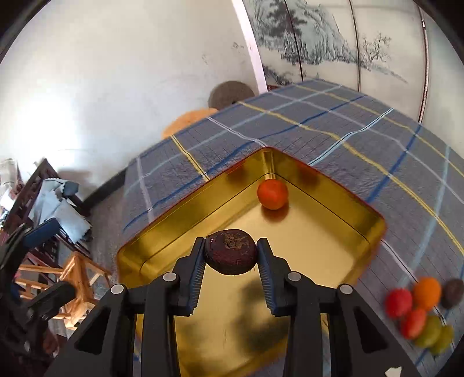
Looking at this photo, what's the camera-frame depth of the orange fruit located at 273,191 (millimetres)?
Approximately 199 mm.
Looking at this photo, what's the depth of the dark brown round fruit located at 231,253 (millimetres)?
Approximately 102 mm.
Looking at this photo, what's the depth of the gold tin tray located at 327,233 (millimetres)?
Approximately 172 mm.
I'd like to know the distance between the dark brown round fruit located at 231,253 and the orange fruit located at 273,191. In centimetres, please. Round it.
Approximately 11 cm.
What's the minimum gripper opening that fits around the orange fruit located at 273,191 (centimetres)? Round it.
Approximately 4 cm.
